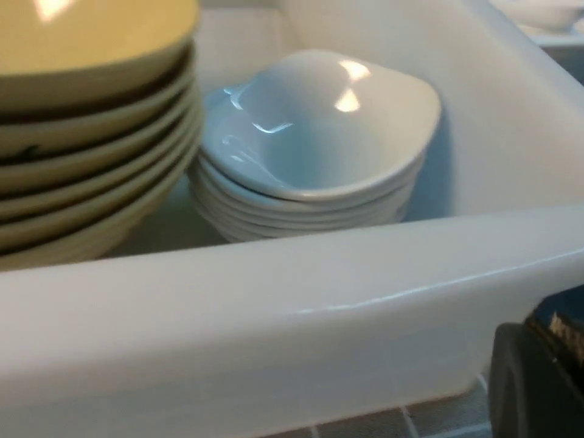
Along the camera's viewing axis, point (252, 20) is 59.9 cm out.
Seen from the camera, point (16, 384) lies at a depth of 13.1 cm.
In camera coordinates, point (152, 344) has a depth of 13.6 cm.
